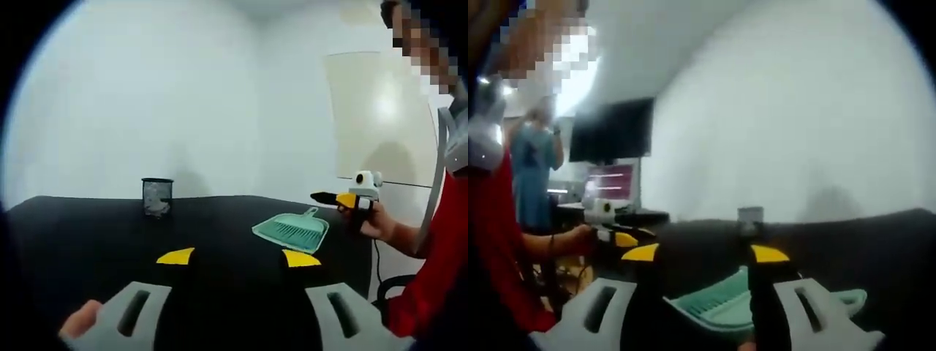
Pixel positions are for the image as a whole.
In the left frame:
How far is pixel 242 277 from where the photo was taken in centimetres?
16.0

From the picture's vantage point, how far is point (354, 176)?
1.050 feet

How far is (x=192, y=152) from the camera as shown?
695mm

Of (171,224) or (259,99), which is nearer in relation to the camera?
(171,224)

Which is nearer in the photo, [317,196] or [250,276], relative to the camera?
[250,276]

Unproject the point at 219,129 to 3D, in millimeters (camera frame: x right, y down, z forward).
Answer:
(-99, -267, 784)

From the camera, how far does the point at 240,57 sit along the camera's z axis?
0.808 m

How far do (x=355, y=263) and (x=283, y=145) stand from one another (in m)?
0.760

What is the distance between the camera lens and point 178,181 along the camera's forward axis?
0.662m

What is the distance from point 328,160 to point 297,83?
50.5 centimetres

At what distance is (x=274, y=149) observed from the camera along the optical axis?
2.913 feet

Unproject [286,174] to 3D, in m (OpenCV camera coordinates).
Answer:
(0.265, -0.033, 0.830)

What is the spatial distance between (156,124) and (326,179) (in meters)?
0.817

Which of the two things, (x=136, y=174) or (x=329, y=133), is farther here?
(x=329, y=133)

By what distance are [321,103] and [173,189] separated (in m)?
0.859

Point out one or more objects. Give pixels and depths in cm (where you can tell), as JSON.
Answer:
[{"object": "black bench", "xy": [87, 226]}, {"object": "green dustpan", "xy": [292, 232], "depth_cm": 30.8}]

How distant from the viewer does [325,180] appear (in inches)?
26.24

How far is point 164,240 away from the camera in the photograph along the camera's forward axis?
0.229 meters
